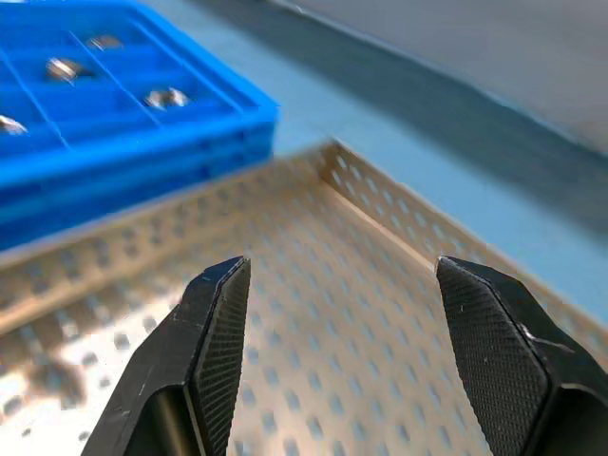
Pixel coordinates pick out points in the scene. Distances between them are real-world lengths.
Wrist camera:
Query: How far off is the spot at pixel x=487, y=368 from the spot at pixel x=267, y=439? Answer in a sentence.
Result: The spot at pixel x=267, y=439 and the spot at pixel x=487, y=368 are 12.2 centimeters apart.
Query: How far off is the spot at pixel x=320, y=125 from the spot at pixel x=186, y=302? Answer in a sentence.
Result: The spot at pixel x=186, y=302 and the spot at pixel x=320, y=125 are 32.1 centimeters apart.
Query: How far off is the spot at pixel x=179, y=66 from the spot at pixel x=529, y=359? Answer in a sentence.
Result: The spot at pixel x=529, y=359 and the spot at pixel x=179, y=66 are 32.4 centimeters apart.
Query: What's the depth to the spot at pixel x=320, y=125? Answer in a sentence.
Result: From where the picture was taken, the spot at pixel x=320, y=125 is about 37.1 centimeters away.
Query: Which object lies further away from the lens, the spot at pixel x=487, y=368 or the spot at pixel x=587, y=327? Answer in a sentence.
Result: For the spot at pixel x=487, y=368 versus the spot at pixel x=587, y=327, the deeper object is the spot at pixel x=587, y=327.
Query: So how far away from us is the spot at pixel x=186, y=302 in this picture? Answer in a sentence.
Result: By my estimate, the spot at pixel x=186, y=302 is 7.5 centimeters from the camera.
